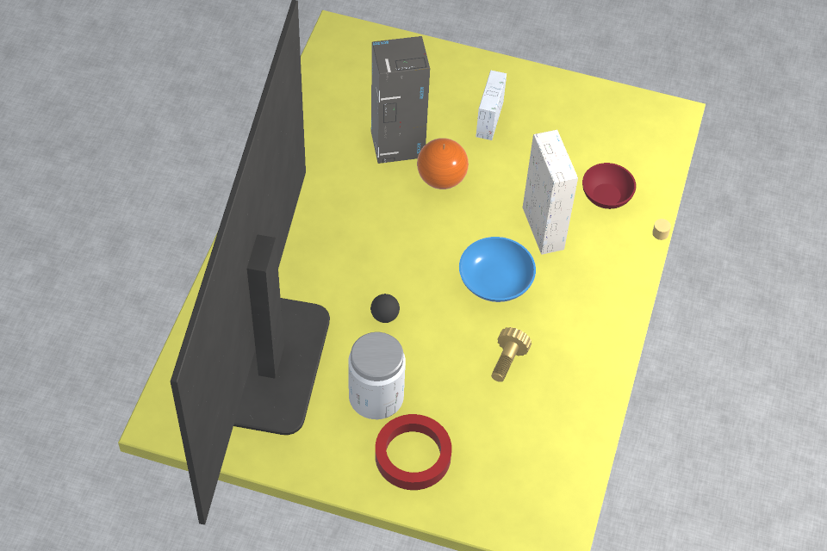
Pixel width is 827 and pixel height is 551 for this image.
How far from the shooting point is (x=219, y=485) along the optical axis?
9.468 ft

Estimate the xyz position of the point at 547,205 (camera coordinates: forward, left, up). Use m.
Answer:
(2.220, -0.196, 0.103)

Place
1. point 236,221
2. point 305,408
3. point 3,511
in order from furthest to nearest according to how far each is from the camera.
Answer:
point 3,511, point 305,408, point 236,221

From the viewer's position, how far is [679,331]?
3113 mm

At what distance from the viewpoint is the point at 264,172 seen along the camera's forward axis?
1.96 metres

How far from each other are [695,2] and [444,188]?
1.53 metres

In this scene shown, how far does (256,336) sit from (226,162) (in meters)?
1.31

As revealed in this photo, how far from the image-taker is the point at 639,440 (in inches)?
116.86

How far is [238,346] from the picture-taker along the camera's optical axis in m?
1.98

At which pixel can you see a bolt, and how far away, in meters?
(511,349), 2.176 meters

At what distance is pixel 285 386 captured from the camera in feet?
7.08

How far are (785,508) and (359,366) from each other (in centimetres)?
119.5

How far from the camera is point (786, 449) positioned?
296.6cm

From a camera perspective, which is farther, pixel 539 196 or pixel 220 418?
pixel 539 196

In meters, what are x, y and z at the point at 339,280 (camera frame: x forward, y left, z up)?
(2.275, 0.111, -0.007)

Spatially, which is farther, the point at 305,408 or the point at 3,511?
the point at 3,511

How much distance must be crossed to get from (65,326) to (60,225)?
0.847 feet

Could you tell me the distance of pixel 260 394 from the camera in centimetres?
214.8
